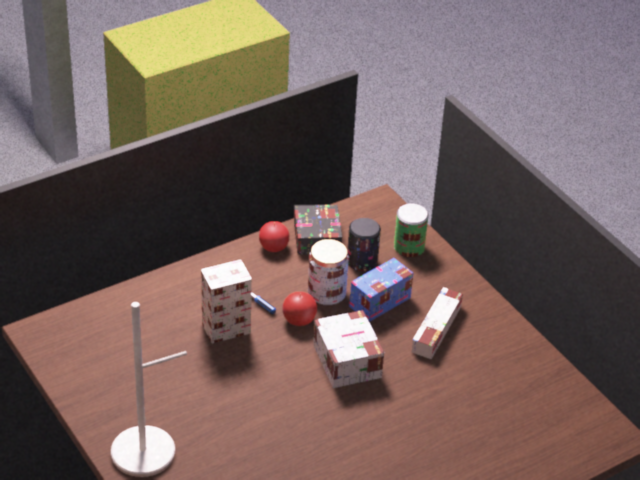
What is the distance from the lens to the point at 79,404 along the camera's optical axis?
127.64 inches

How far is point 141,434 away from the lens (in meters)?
3.098

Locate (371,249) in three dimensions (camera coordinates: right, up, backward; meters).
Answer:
(0.119, -0.022, -3.550)

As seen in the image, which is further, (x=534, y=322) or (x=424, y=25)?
(x=424, y=25)

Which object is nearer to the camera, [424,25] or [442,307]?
[442,307]

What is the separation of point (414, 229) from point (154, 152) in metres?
0.634

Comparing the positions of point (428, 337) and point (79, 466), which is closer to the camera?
point (428, 337)

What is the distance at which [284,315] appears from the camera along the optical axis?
134.91 inches

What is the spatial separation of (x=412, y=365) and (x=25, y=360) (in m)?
0.844

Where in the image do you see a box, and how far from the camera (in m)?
(437, 323), 3.415 m

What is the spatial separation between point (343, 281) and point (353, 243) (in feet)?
0.378

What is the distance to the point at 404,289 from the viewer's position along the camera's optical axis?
3.495 meters

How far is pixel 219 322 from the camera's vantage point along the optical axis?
132.35 inches

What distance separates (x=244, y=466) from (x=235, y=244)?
0.690 meters

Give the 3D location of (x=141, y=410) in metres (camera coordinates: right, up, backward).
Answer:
(-0.355, -0.339, -3.052)

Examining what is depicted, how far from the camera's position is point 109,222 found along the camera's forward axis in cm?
364.4

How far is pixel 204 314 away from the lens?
3398mm

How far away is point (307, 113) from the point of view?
3.797 meters
